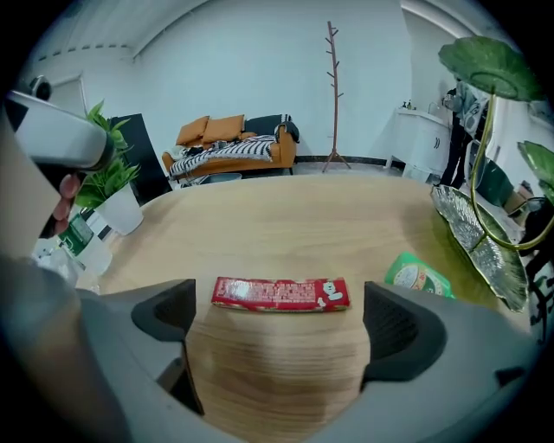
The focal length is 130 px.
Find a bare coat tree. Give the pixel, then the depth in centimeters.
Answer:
(336, 105), 106.4 centimeters

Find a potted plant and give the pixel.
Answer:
(113, 186)

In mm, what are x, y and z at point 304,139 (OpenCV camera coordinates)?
(389, -1090, 1586)

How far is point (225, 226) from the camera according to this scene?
195mm

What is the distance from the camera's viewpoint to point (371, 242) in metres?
0.138

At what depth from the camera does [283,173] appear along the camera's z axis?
1.504 metres

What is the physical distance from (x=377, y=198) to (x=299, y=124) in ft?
5.740

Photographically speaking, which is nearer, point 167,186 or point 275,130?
point 275,130

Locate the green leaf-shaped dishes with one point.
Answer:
(480, 238)

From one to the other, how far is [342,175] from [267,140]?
1.199 meters

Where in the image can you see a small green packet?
(417,276)

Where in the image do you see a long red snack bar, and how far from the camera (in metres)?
(281,293), 0.093 metres

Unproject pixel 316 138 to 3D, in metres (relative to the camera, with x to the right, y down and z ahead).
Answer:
(0.546, -1.100, 1.540)

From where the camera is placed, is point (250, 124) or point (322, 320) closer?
point (322, 320)

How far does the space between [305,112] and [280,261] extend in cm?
188.4

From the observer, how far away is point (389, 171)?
134.6 centimetres

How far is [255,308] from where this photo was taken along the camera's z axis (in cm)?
9.5

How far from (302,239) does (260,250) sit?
0.053 m

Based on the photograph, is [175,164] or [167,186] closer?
[167,186]

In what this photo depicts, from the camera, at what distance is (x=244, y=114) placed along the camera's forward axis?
145.9cm

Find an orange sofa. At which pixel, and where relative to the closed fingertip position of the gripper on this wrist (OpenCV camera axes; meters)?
[224,128], offset (-0.650, -1.241, 1.321)

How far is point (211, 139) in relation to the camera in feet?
4.762

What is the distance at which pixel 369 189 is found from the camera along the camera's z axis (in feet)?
0.740
